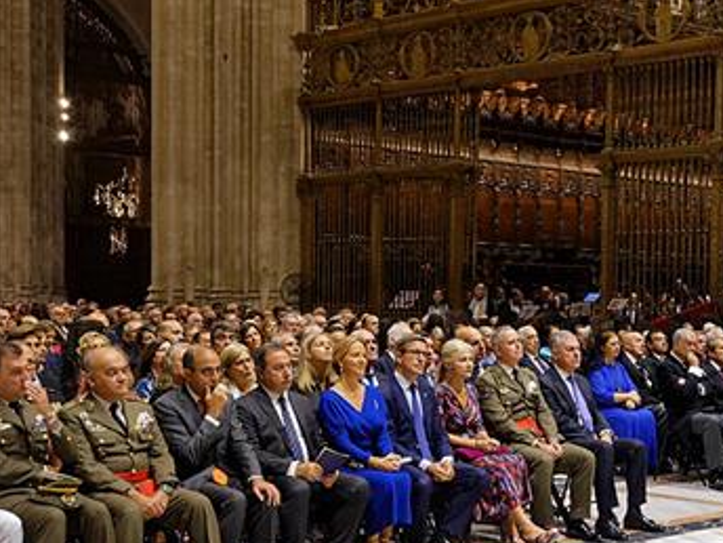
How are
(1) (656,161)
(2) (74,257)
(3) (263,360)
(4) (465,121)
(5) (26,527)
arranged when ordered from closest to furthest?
(5) (26,527) → (3) (263,360) → (1) (656,161) → (4) (465,121) → (2) (74,257)

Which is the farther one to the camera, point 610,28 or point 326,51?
point 326,51

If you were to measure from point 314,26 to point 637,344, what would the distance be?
10.1 metres

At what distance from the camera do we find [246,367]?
262 inches

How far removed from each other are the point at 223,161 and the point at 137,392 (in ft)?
36.2

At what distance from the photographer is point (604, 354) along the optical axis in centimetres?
953

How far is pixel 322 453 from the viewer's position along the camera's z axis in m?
6.53

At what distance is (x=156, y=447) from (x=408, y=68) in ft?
40.2

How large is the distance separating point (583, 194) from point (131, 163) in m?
14.4

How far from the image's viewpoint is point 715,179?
13.3 m

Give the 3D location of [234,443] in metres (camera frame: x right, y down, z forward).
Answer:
(-0.57, 0.78, 6.24)

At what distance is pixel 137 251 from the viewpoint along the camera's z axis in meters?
29.4

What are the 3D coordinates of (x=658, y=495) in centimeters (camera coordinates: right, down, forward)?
(206, 156, 921)

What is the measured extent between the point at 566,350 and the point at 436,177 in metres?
9.18

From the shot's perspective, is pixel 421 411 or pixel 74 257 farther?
pixel 74 257

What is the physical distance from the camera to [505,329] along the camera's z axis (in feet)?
25.9

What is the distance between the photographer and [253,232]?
19.1 m

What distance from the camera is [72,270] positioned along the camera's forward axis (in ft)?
93.3

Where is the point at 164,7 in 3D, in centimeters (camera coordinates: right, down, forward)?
(-267, -365, 1973)

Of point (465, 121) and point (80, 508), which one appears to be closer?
point (80, 508)

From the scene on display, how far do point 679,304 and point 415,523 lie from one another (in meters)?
7.53

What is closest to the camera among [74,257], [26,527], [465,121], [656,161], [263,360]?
[26,527]

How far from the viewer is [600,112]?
17.7 m
